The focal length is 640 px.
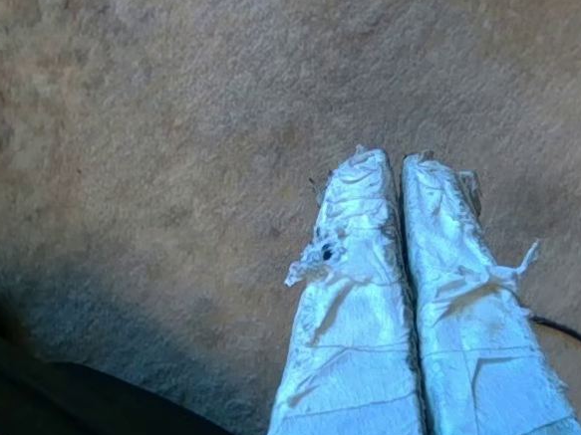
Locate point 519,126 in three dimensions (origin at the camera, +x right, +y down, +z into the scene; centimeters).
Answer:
(18.4, -7.3, 50.1)

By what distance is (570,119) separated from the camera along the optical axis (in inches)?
19.57

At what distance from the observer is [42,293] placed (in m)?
0.564

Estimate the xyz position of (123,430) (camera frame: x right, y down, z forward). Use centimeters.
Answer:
(-9.9, 12.8, 39.3)

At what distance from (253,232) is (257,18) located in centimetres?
17.1

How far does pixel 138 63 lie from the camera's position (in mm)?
516

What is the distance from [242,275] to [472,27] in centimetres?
27.4

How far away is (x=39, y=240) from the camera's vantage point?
1.819ft

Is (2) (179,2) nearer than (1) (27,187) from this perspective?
Yes

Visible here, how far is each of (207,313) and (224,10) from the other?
0.249 metres

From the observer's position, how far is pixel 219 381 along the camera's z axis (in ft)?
1.867

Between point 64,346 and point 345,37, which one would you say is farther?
point 64,346

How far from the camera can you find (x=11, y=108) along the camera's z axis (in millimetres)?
533

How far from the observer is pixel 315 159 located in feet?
1.707

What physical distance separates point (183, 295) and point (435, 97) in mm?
266

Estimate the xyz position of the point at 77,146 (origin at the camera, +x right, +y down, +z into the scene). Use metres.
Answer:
(-0.171, -0.057, 0.535)

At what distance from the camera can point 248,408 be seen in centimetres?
57.2

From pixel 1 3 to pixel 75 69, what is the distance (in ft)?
0.242

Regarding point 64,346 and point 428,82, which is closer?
point 428,82

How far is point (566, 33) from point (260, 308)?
33.3 cm

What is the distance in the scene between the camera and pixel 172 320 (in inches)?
22.05
